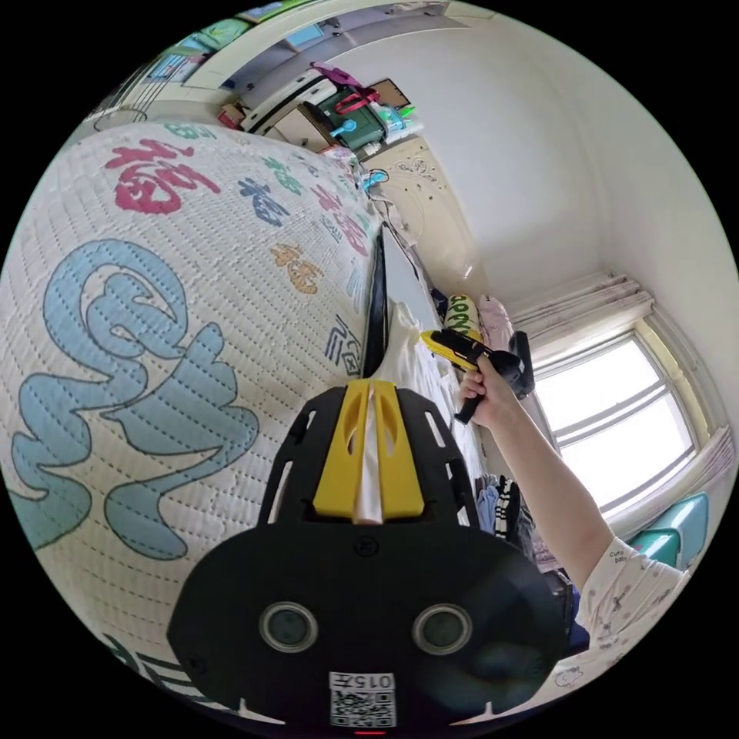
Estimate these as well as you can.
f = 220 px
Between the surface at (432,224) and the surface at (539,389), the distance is 2.448m.
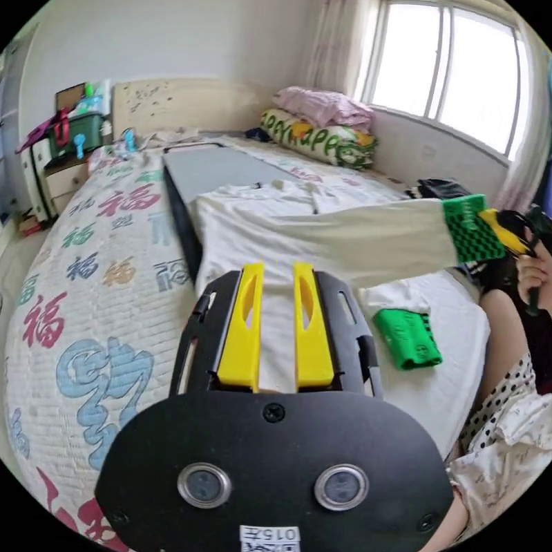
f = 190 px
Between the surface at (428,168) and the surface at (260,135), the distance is 1.983m.
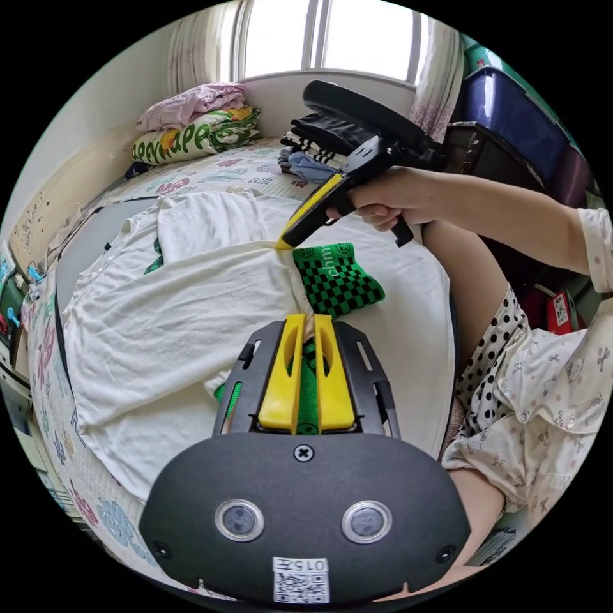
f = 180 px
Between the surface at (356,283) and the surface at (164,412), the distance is 0.377m.
